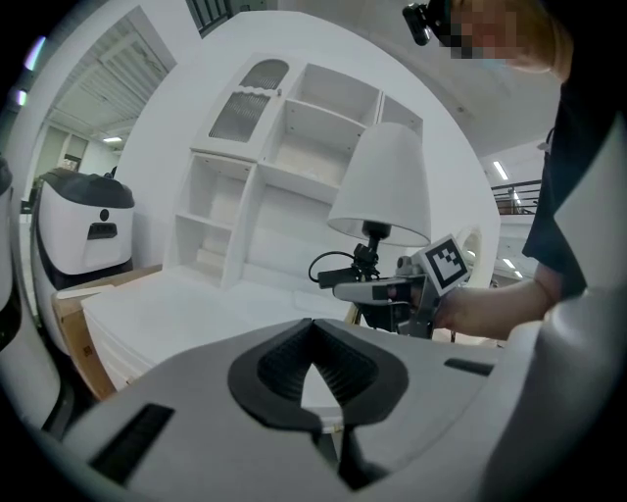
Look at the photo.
Measured from the camera, the lamp @ <383, 186> is 0.172 m away.
From where the picture was taken, the point at <381, 218> is about 0.166 m away.
The distance from the camera to the point at <366, 258> comes out to 0.223 m.
The estimated depth of the point at <354, 273> from the camera is 0.239 m.
The camera sees the point at <300, 250> at a depth of 0.782 m.
From where the picture was taken, the point at <254, 236> is about 0.742 m away.
The distance from the camera to the point at <408, 316> is 0.189 m.
